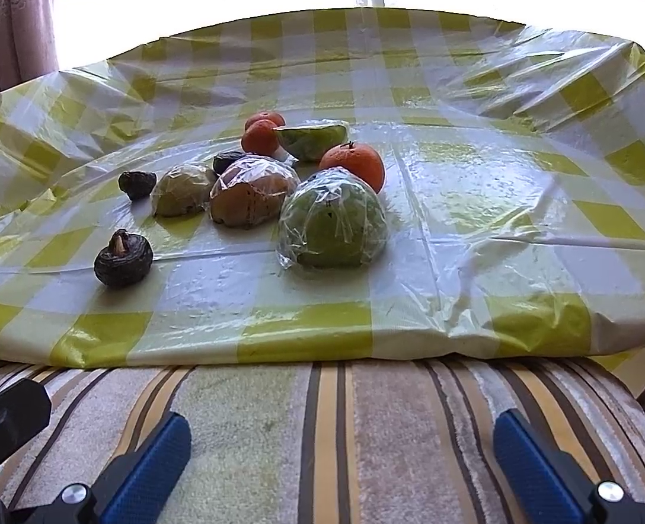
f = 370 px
camera range to pixel x=123, y=472 (inches) = 3.0
est. distance the shiny tablecloth at x=463, y=185 to pixel x=433, y=35 (inches) = 18.1
closer to camera (the shiny tablecloth at x=463, y=185 vs pixel x=178, y=261) = pixel x=178, y=261
